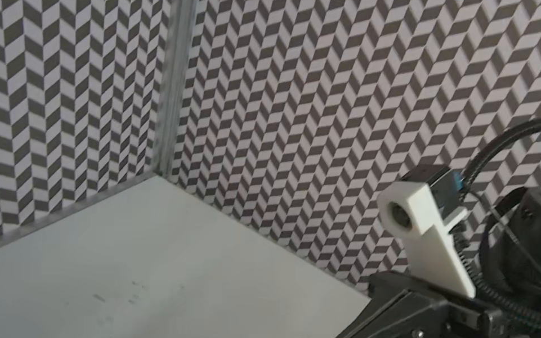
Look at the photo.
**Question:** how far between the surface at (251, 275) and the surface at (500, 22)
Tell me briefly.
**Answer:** It's about 56.0 cm.

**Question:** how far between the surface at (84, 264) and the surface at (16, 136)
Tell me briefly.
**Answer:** It's about 19.3 cm.

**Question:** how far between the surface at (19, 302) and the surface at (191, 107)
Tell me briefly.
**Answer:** It's about 46.4 cm.

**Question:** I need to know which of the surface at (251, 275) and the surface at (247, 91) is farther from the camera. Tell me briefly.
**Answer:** the surface at (247, 91)

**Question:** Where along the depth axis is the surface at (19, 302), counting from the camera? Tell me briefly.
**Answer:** Around 52.1 cm.

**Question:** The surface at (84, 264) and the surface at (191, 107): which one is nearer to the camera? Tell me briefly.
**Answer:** The surface at (84, 264) is closer to the camera.

